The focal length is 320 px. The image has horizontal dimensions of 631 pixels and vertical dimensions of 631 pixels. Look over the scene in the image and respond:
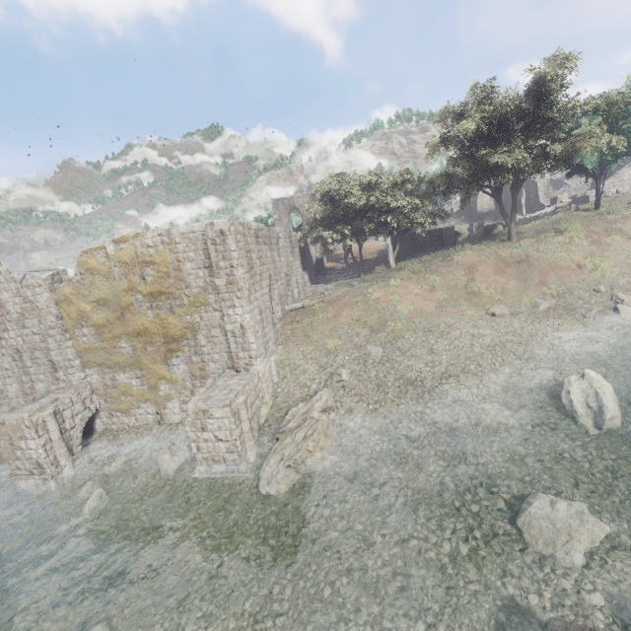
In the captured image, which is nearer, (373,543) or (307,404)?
(373,543)

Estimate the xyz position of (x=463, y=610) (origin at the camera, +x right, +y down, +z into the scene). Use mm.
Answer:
(3340, 6647, 7102)

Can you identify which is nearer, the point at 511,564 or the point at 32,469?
the point at 511,564

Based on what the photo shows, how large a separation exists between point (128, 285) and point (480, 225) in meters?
39.7

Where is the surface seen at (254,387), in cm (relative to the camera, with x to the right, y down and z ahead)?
(-278, 332, 1445)

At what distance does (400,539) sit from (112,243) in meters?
16.2

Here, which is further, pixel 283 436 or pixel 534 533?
pixel 283 436

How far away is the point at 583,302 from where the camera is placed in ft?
63.1

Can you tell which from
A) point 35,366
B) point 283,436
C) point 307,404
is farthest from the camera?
point 35,366

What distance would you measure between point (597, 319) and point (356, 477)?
16.7 meters

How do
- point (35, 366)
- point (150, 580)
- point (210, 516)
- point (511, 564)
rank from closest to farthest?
point (511, 564)
point (150, 580)
point (210, 516)
point (35, 366)

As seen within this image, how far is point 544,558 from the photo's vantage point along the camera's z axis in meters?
7.71

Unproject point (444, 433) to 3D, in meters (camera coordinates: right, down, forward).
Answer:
(4.91, 4.49, 12.03)

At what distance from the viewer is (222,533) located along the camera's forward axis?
10.4 metres

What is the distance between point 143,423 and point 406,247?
99.9 ft

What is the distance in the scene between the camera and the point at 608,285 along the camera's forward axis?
20000 mm

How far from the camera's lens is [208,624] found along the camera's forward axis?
8.06 metres

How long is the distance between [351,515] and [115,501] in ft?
32.3

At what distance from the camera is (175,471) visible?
533 inches

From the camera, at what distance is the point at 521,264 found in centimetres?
2253

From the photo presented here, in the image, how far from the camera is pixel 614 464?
31.7 ft

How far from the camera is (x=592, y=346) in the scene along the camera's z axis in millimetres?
15438

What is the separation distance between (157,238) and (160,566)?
12616mm
